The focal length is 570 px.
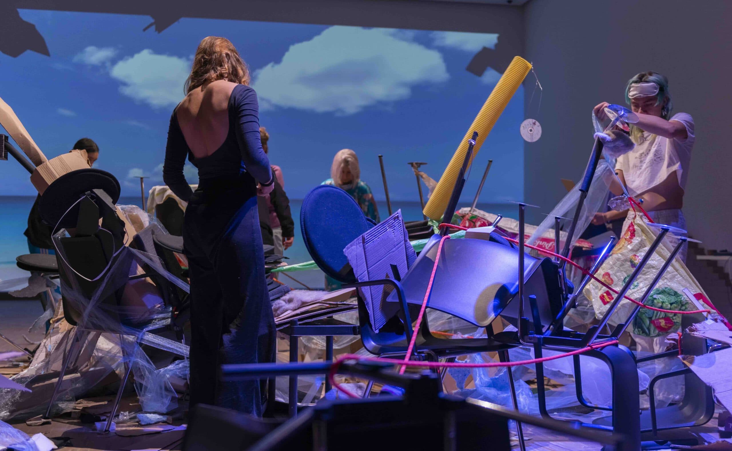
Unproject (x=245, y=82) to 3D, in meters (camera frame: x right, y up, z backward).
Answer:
(-0.40, 0.47, -1.88)

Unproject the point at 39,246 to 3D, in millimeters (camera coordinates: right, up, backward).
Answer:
(-1740, -114, -3021)

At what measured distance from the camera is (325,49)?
680 centimetres

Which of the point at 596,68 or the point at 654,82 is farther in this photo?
the point at 596,68

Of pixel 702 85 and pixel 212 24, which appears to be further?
pixel 212 24

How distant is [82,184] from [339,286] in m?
1.52

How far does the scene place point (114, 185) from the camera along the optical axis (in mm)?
2305

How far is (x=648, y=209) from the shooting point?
246cm

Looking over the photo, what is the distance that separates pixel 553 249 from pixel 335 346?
1.13m

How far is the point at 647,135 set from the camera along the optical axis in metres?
2.61

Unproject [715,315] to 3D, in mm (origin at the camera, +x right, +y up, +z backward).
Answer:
(1181, -306, -1915)

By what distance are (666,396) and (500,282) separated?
1317mm

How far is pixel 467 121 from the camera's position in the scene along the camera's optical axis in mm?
7355

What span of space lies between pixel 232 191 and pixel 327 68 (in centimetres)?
560

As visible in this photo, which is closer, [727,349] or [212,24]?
[727,349]

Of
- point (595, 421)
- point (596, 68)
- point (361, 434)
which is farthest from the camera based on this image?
point (596, 68)

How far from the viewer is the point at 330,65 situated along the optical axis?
22.8ft

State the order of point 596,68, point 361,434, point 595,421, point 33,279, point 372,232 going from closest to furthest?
point 361,434, point 372,232, point 595,421, point 33,279, point 596,68

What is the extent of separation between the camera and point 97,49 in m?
6.50

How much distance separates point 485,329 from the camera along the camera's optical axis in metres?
2.18

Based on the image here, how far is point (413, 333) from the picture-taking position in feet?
3.55

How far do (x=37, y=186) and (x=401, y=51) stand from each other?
5.06m

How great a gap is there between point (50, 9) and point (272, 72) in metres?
2.38
